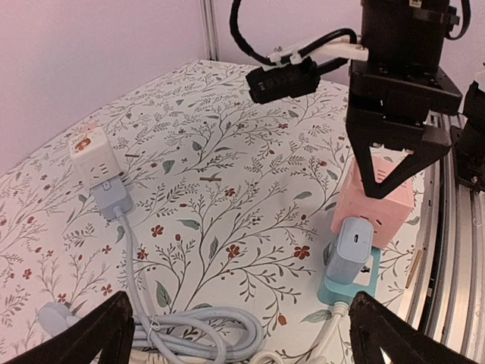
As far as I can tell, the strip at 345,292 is 196 mm from the camera.
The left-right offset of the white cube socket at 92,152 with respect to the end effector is 188 mm to the left.
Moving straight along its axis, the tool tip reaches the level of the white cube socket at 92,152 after 212 mm.
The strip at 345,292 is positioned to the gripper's right.
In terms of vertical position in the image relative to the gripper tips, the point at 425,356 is further down.
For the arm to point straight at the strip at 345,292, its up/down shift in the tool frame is 85 mm down.
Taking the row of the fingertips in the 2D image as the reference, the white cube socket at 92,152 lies above it.
